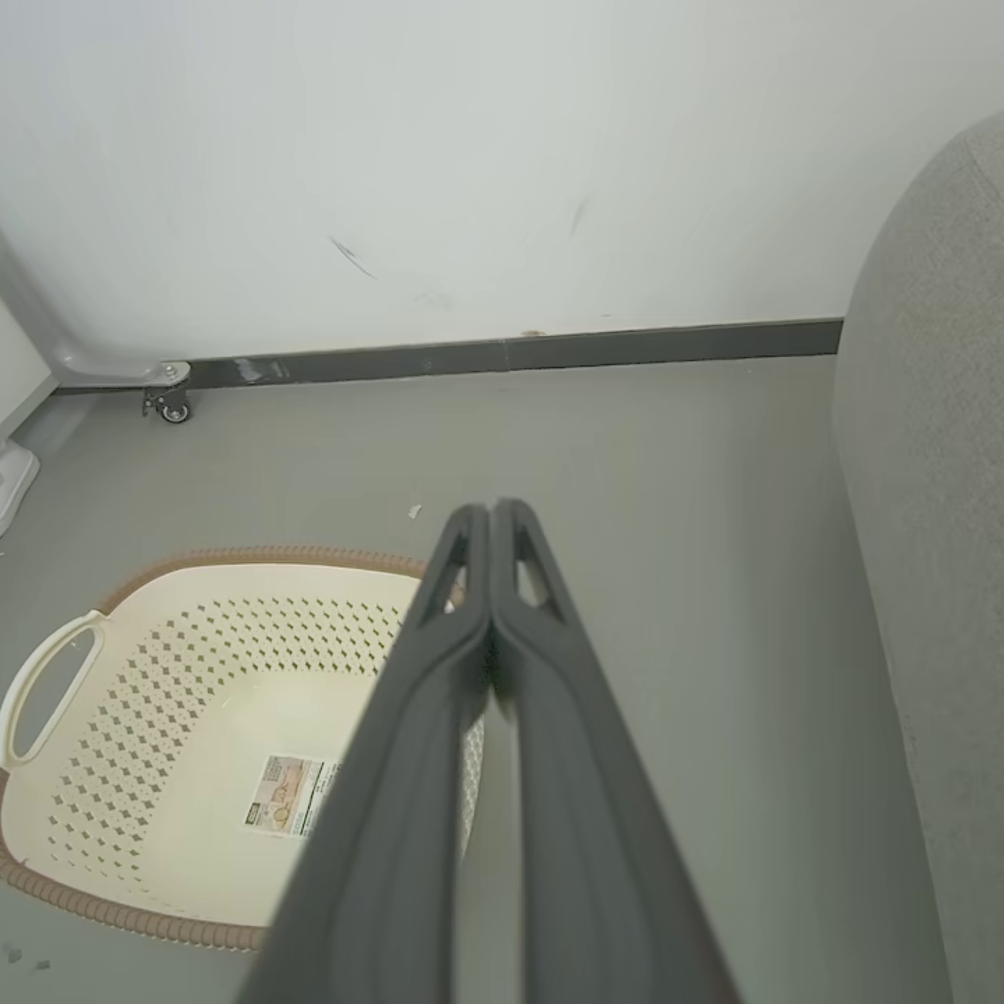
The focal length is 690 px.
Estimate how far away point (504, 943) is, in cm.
42.1
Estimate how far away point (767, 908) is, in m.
0.406
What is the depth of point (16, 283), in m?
0.825
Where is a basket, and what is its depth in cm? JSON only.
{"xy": [148, 813], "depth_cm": 50.6}
